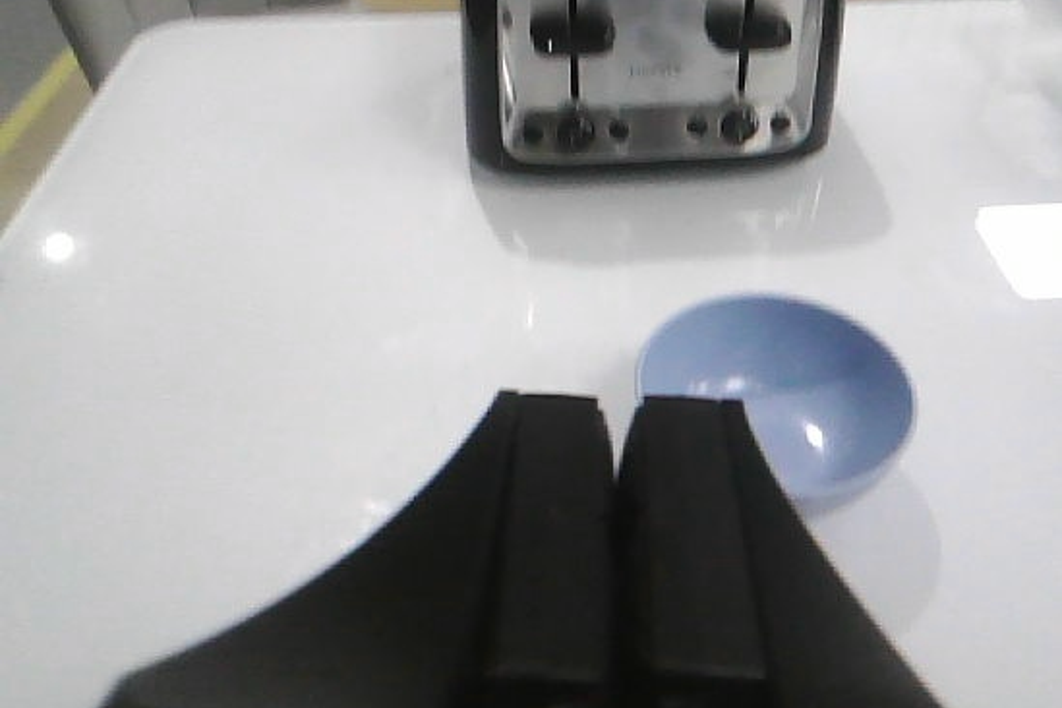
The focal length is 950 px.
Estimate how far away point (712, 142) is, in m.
0.663
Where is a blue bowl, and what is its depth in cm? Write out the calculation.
Location: (778, 397)
Endpoints: (679, 311), (893, 458)
Size in the image = sqrt((893 - 679)^2 + (458 - 311)^2) = 260 px
True size: about 12.9 cm
Distance = focal length * true size / size in the image = 950 * 12.9 / 260 = 47.1 cm
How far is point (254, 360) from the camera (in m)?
0.543
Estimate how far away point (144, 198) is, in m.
0.661
